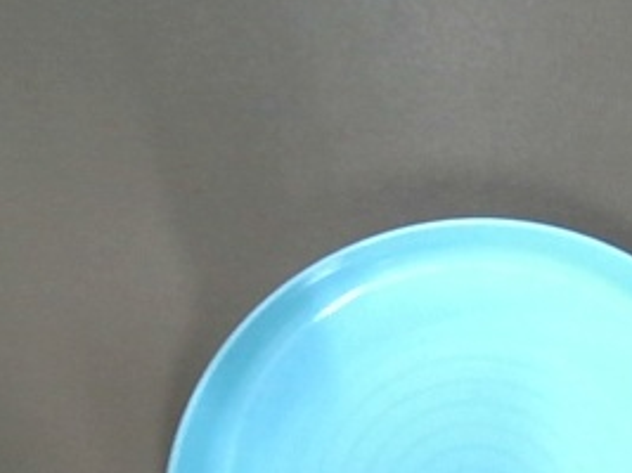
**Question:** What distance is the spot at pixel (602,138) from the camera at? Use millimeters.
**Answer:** Estimated at 273mm.

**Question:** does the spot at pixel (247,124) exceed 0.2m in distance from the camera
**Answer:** yes

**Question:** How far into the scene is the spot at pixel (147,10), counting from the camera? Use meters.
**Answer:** It's 0.285m away.

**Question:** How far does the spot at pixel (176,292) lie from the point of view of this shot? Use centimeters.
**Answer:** I'd estimate 28.5cm.

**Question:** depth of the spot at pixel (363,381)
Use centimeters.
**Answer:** Looks like 27.5cm.

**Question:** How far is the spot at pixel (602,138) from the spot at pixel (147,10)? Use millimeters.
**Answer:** Close to 138mm.

